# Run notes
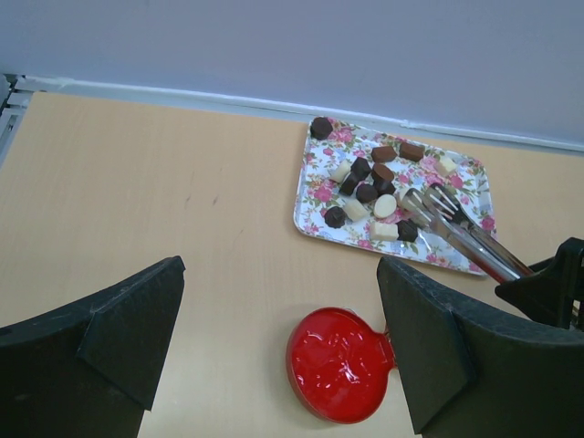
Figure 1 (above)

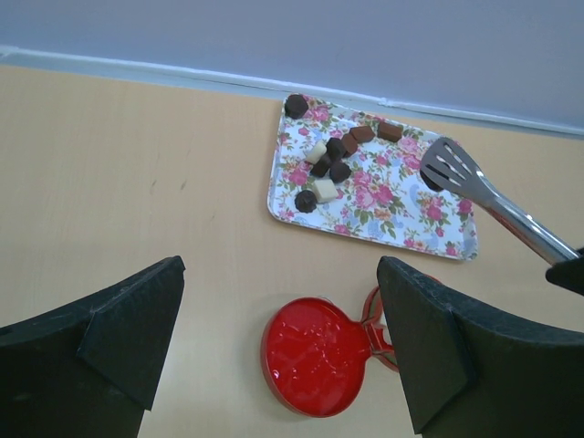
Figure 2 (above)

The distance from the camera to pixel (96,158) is 15.9 in.
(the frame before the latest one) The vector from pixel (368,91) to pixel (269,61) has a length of 6.5 in.
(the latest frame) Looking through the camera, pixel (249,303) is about 15.0 in away.
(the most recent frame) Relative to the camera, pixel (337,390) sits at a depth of 13.5 in.
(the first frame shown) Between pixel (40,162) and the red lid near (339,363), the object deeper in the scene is pixel (40,162).
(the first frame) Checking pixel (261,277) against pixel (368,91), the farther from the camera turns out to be pixel (368,91).
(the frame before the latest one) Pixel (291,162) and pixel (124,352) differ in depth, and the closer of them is pixel (124,352).
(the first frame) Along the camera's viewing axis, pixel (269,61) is 20.2 in out.
